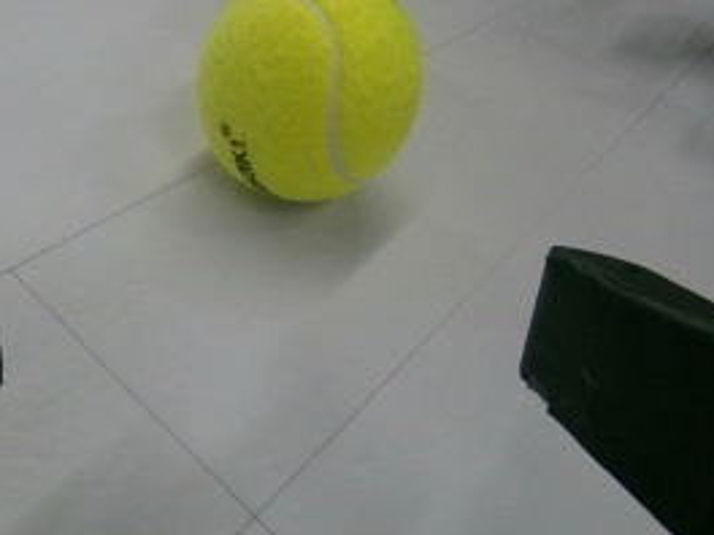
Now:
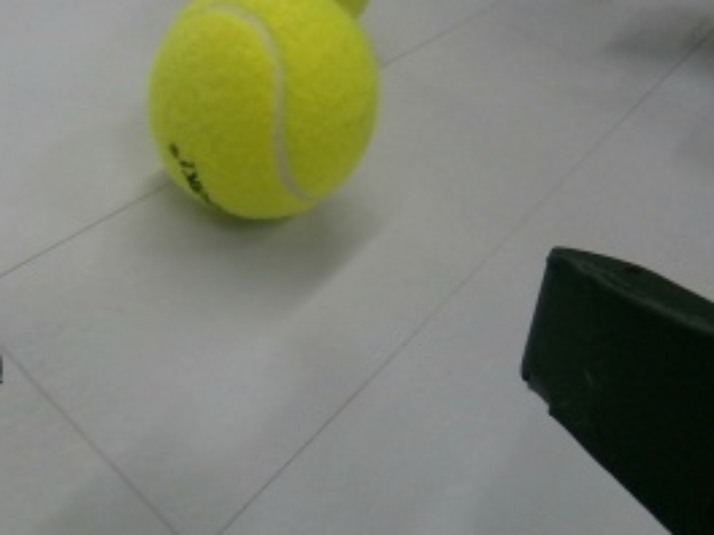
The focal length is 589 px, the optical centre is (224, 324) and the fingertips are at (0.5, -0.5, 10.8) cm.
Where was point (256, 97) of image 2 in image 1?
[313, 78]
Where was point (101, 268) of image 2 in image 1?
[148, 244]
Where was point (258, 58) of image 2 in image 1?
[315, 40]
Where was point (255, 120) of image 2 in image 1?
[310, 100]
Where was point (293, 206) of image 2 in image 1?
[336, 189]
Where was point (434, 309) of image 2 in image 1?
[466, 294]
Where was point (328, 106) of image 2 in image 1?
[380, 90]
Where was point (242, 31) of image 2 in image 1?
[299, 14]
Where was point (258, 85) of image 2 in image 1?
[314, 66]
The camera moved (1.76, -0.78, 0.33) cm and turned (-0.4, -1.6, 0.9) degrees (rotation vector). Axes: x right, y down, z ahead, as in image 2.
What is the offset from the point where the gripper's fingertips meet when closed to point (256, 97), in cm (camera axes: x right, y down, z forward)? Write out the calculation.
Same point in image 1: (313, 78)
Lens distortion: small
Corrected for the turn = (313, 78) rotated by (0.4, 1.6, -0.9) degrees = (326, 71)
Shift in x = 326 - 256 = 70 px
Pixels from centre = 326 - 224 = 102 px
Depth = (focal length × move right - pixels from centre × move ahead) / shift = (589 × 1.76 - 102 × 0.33) / 70 = (1036.64 - 33.66) / 70 = 1002.98 / 70 = 14.3 cm
Right of the camera = (x - centre x) × depth / focal length = (256 - 224) × 14.3 / 589 = 0.8 cm
Down from the camera = (y - centre y) × depth / focal length = (97 - 324) × 14.3 / 589 = -5.5 cm
Offset = (right, down, depth) - fingertips = (0.8, -5.5, 14.3) - (0.5, -0.5, 10.8) = (0.3, -5.0, 3.5) cm
If I closed now, would that point be between the fingertips? no
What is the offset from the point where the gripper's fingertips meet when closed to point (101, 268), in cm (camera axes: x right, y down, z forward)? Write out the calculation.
Same point in image 1: (148, 244)
Lens distortion: small
Corrected for the turn = (148, 244) rotated by (0.4, 1.6, -0.9) degrees = (163, 241)
Shift in x = 163 - 101 = 62 px
Pixels from centre = 163 - 224 = -61 px
Depth = (focal length × move right - pixels from centre × move ahead) / shift = (589 × 1.76 - (-61) × 0.33) / 62 = (1036.64 - (-20.13)) / 62 = 1056.77 / 62 = 17.0 cm
Right of the camera = (x - centre x) × depth / focal length = (101 - 224) × 17.0 / 589 = -3.6 cm
Down from the camera = (y - centre y) × depth / focal length = (268 - 324) × 17.0 / 589 = -1.6 cm
Offset = (right, down, depth) - fingertips = (-3.6, -1.6, 17.0) - (0.5, -0.5, 10.8) = (-4.1, -1.1, 6.2) cm
If I closed now, would that point be between the fingertips? no
